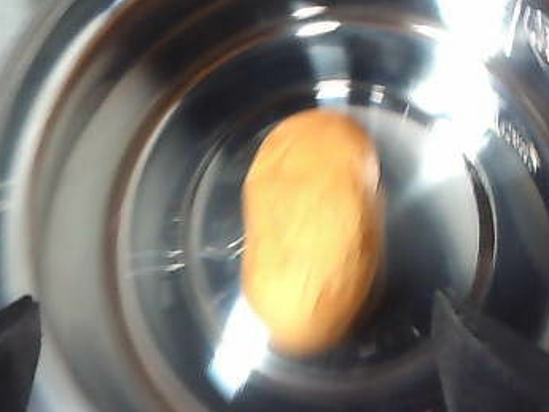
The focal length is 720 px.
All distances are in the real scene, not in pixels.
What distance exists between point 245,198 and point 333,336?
0.197ft

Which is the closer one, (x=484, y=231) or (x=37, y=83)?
(x=37, y=83)

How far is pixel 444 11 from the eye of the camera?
27.3 cm

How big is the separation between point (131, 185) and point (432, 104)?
0.140 meters

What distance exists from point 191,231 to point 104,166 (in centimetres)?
5.2

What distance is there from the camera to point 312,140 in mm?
266

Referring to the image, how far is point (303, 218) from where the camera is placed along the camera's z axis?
258 mm

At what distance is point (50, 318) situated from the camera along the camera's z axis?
0.854 feet

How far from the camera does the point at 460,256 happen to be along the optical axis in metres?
0.318

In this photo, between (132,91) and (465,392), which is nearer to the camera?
(465,392)

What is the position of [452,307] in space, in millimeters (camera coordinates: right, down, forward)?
(29, 17, 123)

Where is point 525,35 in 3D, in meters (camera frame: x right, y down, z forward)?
(0.087, -0.059, 0.251)

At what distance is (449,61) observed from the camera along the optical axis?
0.290m

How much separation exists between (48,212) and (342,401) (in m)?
0.134

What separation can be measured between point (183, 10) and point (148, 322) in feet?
0.434

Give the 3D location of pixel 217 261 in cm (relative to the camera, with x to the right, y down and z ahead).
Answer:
(-2.6, 2.6, 33.3)

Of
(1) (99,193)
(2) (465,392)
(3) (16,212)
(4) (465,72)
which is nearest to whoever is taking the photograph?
(2) (465,392)

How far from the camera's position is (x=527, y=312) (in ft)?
0.929

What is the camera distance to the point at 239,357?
0.992 ft

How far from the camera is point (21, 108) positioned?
26.6 centimetres

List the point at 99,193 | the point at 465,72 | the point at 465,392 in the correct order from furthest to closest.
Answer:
the point at 99,193, the point at 465,72, the point at 465,392

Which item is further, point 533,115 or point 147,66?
point 147,66

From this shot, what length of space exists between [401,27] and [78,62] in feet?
0.430
